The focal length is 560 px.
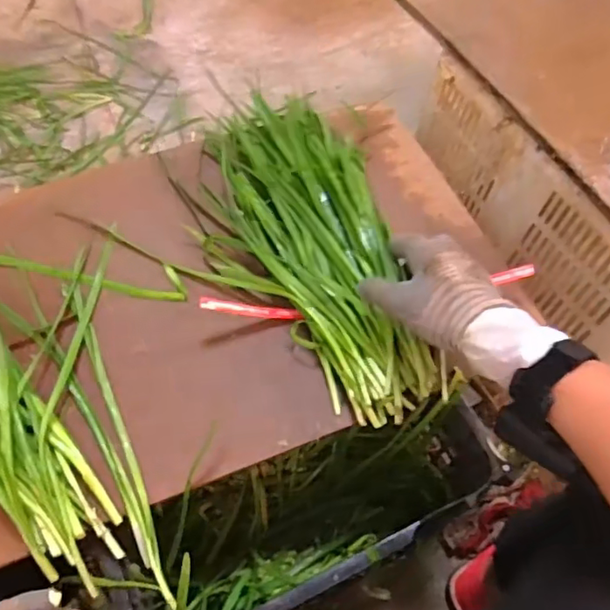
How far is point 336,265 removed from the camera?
0.530 metres

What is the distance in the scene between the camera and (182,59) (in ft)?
3.915

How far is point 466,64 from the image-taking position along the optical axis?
0.626 meters

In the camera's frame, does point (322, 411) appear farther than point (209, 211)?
No

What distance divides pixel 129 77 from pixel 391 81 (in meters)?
0.536

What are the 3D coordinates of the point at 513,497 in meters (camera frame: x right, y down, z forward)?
(0.272, 0.251, 0.705)

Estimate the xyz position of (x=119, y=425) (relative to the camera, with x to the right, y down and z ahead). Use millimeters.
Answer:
(-158, 103, 475)

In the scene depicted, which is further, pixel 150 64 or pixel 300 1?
pixel 300 1

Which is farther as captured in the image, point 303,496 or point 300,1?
point 300,1

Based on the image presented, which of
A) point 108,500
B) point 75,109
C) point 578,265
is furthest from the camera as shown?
point 75,109

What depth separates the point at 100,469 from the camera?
1.471 ft

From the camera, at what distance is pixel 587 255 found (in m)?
0.561

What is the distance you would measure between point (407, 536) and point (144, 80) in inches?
41.30

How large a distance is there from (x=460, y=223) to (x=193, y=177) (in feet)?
0.972

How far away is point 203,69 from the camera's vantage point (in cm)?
116.2

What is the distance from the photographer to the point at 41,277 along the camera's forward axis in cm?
55.9

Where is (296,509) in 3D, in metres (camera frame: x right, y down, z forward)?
(-0.009, 0.224, 0.597)

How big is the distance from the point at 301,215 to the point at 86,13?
1.007 m

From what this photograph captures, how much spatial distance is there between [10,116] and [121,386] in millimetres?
831

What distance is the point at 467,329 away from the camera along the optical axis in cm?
39.9

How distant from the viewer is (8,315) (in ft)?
1.747

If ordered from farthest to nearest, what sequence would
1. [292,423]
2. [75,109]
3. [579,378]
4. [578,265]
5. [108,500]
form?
[75,109] → [578,265] → [292,423] → [108,500] → [579,378]

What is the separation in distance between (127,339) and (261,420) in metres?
0.148
